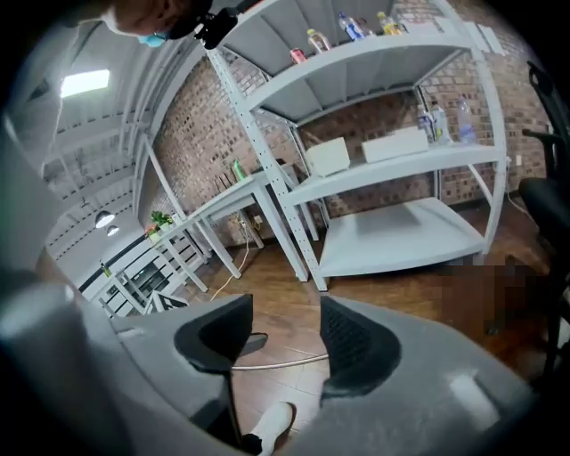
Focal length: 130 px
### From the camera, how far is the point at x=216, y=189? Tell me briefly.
Measured from the camera, the point at x=216, y=189 is 149.0cm away.

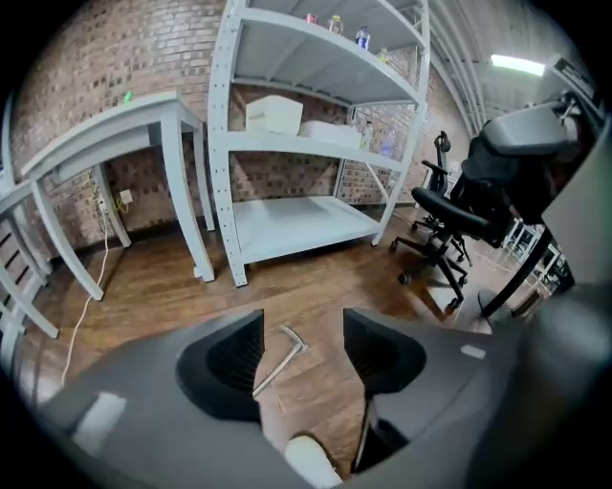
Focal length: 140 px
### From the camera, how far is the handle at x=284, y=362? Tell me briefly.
Measured from the camera, the handle at x=284, y=362 is 38.7cm away.

